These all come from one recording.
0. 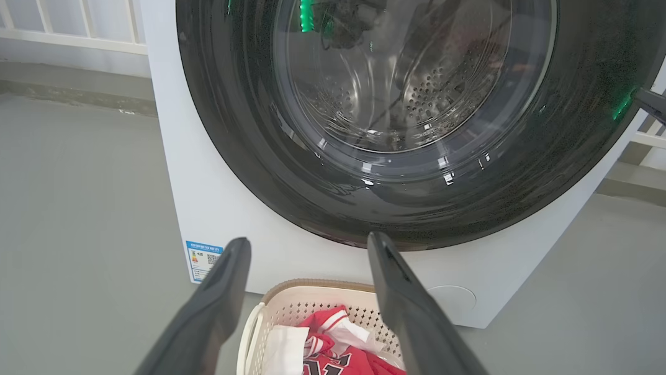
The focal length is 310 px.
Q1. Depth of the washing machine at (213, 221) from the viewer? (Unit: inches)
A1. 17.9 in

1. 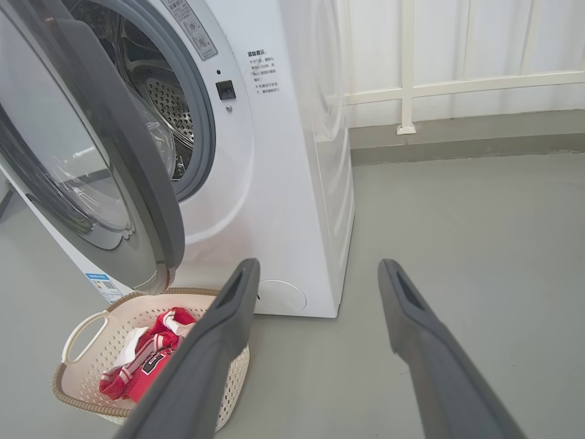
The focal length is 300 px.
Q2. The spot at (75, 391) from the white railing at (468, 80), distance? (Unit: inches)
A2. 49.8 in

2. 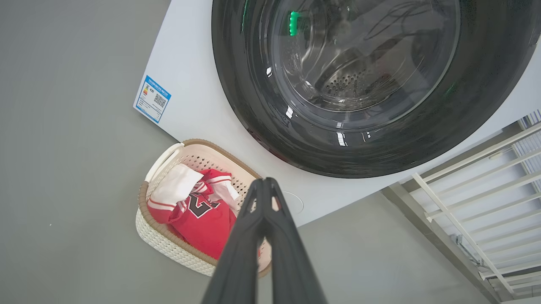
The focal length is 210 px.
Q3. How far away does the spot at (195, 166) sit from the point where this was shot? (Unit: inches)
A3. 18.6 in

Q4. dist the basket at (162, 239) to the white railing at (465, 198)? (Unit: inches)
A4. 64.5 in

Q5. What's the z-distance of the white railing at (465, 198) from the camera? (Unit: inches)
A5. 47.4 in

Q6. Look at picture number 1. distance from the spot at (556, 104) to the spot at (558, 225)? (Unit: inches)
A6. 23.8 in

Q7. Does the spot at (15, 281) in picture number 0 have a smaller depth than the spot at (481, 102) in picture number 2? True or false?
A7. False

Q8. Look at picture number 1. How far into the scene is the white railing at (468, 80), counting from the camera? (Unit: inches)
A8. 36.9 in

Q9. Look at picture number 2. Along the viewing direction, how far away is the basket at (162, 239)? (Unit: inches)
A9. 12.0 in

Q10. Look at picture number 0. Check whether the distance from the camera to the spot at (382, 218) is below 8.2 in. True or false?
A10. False

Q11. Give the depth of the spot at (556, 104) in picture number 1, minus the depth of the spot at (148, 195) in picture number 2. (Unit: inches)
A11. 23.9 in

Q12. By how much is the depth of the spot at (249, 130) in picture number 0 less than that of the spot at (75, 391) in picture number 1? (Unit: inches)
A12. 4.6 in

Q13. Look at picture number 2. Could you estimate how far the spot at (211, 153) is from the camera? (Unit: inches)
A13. 17.9 in

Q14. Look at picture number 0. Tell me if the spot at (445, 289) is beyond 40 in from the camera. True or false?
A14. False

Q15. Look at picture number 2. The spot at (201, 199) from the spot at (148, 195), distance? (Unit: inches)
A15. 4.4 in

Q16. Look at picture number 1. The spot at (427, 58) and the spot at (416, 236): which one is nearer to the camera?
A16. The spot at (416, 236)

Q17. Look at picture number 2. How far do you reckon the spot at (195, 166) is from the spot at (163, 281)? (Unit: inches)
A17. 8.9 in

